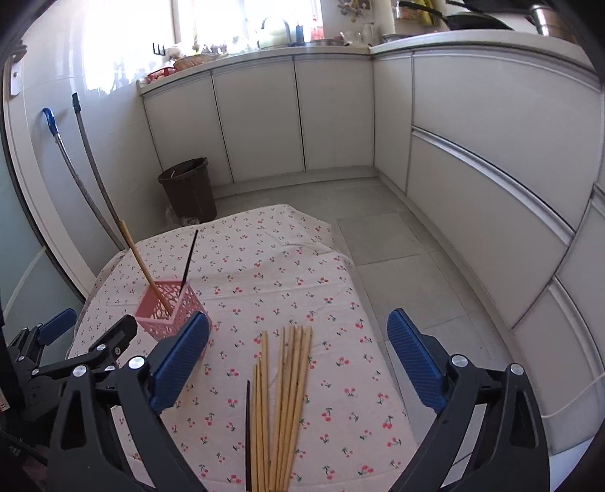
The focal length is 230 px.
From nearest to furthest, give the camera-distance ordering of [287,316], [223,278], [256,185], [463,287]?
[287,316], [223,278], [463,287], [256,185]

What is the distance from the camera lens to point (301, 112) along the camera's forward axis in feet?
3.350

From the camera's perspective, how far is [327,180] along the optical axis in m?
1.293

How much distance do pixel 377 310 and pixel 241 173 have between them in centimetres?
97.9

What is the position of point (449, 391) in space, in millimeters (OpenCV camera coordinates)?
(51, 48, 56)

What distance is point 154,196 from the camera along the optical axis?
1.008 metres

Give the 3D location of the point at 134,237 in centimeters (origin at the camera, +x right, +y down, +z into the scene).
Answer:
(-70.9, -5.3, 83.0)

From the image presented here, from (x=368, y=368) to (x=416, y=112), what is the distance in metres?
0.868

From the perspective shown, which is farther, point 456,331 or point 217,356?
point 456,331

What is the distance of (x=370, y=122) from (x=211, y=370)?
1.269 m

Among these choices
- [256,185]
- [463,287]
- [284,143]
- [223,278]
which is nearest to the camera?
[223,278]

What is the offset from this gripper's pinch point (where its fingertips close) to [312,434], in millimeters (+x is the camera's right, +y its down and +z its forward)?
(15, 180, 81)

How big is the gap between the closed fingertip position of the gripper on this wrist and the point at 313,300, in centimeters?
24.6

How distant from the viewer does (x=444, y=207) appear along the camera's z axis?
68.2 centimetres

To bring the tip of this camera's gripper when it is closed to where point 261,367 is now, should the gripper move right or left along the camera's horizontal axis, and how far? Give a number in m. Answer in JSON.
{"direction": "left", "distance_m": 0.051}

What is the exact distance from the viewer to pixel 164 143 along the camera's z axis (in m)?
1.010

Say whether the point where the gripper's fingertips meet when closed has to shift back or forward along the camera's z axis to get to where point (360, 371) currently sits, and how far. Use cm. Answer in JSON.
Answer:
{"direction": "forward", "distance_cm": 13.8}

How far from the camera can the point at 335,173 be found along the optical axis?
1.270m

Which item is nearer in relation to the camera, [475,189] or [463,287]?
[475,189]

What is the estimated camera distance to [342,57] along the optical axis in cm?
83.7

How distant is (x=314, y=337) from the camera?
31.8cm

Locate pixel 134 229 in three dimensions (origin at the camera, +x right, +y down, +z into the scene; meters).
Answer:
(-0.712, -0.088, 0.828)

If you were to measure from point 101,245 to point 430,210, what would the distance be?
1.219m

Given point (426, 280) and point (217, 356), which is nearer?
point (217, 356)

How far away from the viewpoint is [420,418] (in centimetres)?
37.5

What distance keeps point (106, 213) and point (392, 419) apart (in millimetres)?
1000

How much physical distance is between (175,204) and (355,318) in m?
0.980
